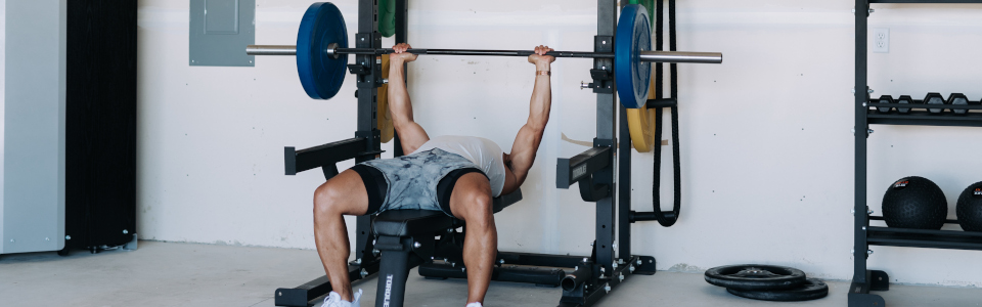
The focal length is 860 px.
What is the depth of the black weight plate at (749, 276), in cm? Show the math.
Edges: (704, 276), (806, 276)
Actual span: about 39.5 cm
Apparent span = 806 - 704 = 102 px
Distance = focal length * actual span / apparent span = 860 * 39.5 / 102 = 333.0 cm
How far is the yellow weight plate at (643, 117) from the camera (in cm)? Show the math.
Edges: (652, 74), (651, 151)
Actual span: about 31.2 cm
Apparent span = sqrt((652 - 651)^2 + (151 - 74)^2) = 77 px
Distance = focal length * actual span / apparent span = 860 * 31.2 / 77 = 348.5 cm
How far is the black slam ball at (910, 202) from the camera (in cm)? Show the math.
Edges: (881, 204), (947, 204)
Actual span: about 23.3 cm
Apparent span = 947 - 881 = 66 px
Distance = focal length * actual span / apparent span = 860 * 23.3 / 66 = 303.6 cm
